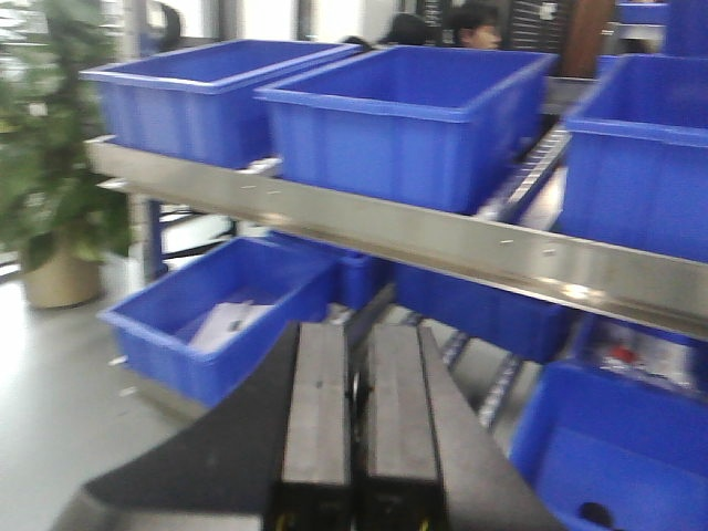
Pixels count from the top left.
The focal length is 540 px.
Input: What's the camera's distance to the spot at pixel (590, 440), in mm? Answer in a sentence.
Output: The z-distance from the camera to the spot at pixel (590, 440) is 1204mm.
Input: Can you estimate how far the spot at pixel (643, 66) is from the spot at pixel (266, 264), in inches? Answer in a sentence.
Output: A string stretched from the spot at pixel (266, 264) to the spot at pixel (643, 66) would measure 48.1in.
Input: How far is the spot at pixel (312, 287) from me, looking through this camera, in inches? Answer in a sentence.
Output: Looking through the camera, the spot at pixel (312, 287) is about 61.5in away.
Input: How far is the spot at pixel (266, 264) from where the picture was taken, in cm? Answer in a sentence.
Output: Relative to the camera, the spot at pixel (266, 264) sits at a depth of 184.8cm.
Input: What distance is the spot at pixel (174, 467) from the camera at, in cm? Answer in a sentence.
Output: The camera is separated from the spot at pixel (174, 467) by 6.8cm.
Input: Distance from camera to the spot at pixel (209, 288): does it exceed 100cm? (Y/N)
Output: Y
